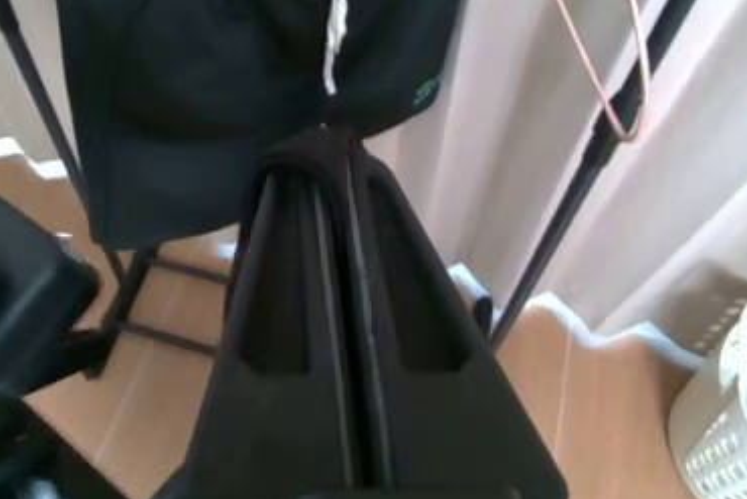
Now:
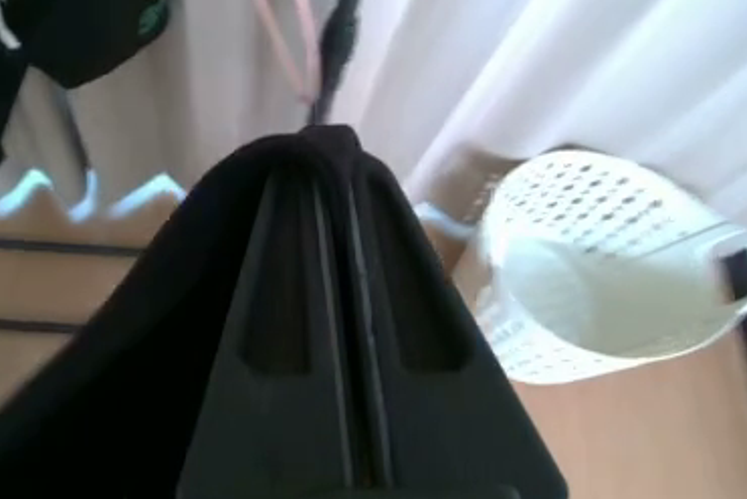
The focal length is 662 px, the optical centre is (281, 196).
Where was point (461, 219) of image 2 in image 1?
[691, 345]
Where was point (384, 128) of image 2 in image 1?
[621, 232]
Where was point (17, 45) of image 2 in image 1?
[333, 91]
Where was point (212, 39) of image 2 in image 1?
[470, 120]
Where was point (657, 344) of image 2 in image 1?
out of view
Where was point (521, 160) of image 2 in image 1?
out of view
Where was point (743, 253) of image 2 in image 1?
out of view
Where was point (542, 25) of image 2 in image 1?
out of view
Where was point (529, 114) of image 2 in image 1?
out of view
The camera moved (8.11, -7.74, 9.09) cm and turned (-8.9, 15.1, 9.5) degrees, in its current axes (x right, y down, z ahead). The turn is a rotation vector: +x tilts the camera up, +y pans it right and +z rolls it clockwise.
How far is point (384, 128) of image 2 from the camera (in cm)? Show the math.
Match in image 1: (621, 232)
Lens distortion: small
Corrected for the turn = (621, 232) rotated by (8.9, -15.1, -9.5) degrees = (418, 92)
Shift in y = 92 − 128 = -36 px
Pixels from centre = 92 − 196 = -104 px
Depth = (focal length × move down − pixels from centre × move ahead) ÷ shift = (662 × (-7.74) − (-104) × 9.09) ÷ (-36) = (-5123.88 − (-945.36)) ÷ (-36) = -4178.52 ÷ (-36) = 116.1 cm
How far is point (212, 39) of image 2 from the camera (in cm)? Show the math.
Match in image 1: (470, 120)
Lens distortion: small
Corrected for the turn = (470, 120) rotated by (8.9, -15.1, -9.5) degrees = (271, 2)
Shift in x = 271 − 212 = 59 px
Pixels from centre = 271 − 281 = -10 px
Depth = (focal length × move right − pixels from centre × move ahead) ÷ shift = (662 × 8.11 − (-10) × 9.09) ÷ 59 = (5368.82 − (-90.9)) ÷ 59 = 5459.72 ÷ 59 = 92.5 cm
